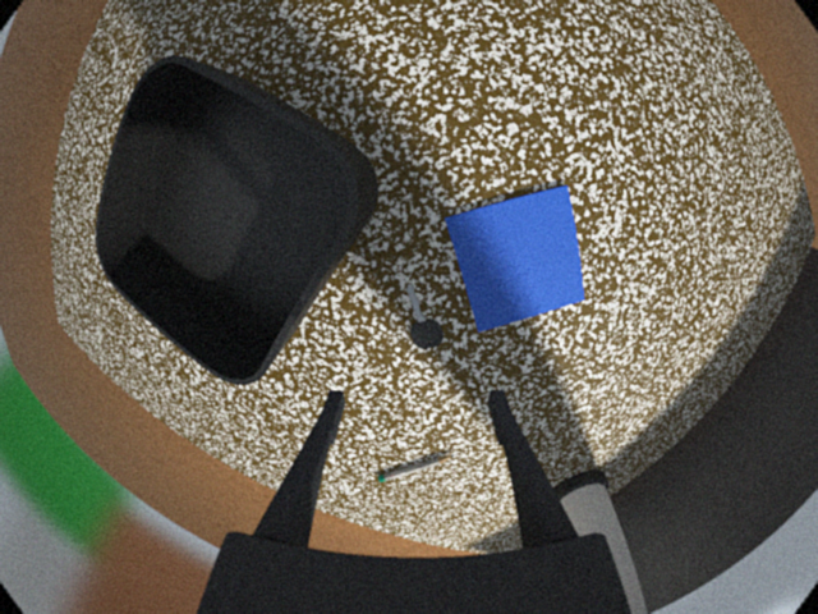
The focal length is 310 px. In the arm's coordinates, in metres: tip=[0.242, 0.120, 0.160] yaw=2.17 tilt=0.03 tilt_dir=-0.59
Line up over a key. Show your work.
Key: pixel (423, 325)
Going straight down, the gripper lands at: (420, 318)
Gap right in the image: about 0.002 m
Gap up in the image: about -0.005 m
Image right, in the arm's axes = (cos(yaw), sin(yaw)) = (cos(2.17), sin(2.17)) = (-0.564, 0.826)
Image up, in the arm's axes = (-sin(yaw), cos(yaw)) = (-0.826, -0.564)
Move = gap right * image right + gap up * image up = 0.002 * (-0.564, 0.826) + (-0.005) * (-0.826, -0.564) = (0.003, 0.004) m
Target = tip + move = (0.242, 0.120) + (0.003, 0.004) = (0.245, 0.124) m
Length of the move = sqrt(0.003^2 + 0.004^2) = 0.005 m
Lined up before the move (within 0.02 m)? 0.005 < 0.02, so yes
